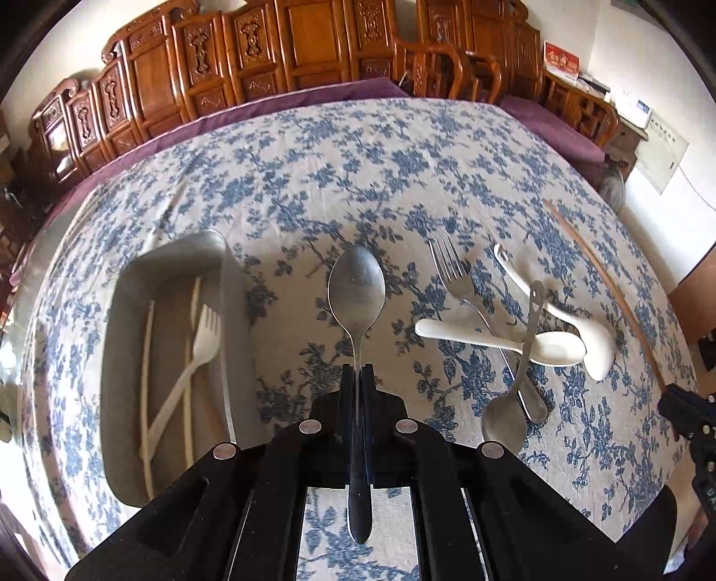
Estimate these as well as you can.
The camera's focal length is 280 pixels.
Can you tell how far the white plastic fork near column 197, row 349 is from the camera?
From where the picture was taken, the white plastic fork near column 197, row 349 is about 18.4 cm away.
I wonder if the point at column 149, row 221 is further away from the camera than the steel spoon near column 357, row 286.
yes
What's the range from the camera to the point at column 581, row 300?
From where the picture was taken, the point at column 581, row 300 is about 21.8 cm away.
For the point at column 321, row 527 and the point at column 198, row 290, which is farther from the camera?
Comparing the point at column 321, row 527 with the point at column 198, row 290, the object at greater depth is the point at column 198, row 290.
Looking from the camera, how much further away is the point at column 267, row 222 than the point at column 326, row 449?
Subtracting the depth of the point at column 326, row 449 from that of the point at column 267, row 222 gives 20.4 cm.
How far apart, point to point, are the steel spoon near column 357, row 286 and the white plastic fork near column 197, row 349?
The straight-line distance between the steel spoon near column 357, row 286 and the white plastic fork near column 197, row 349 is 13.5 cm.
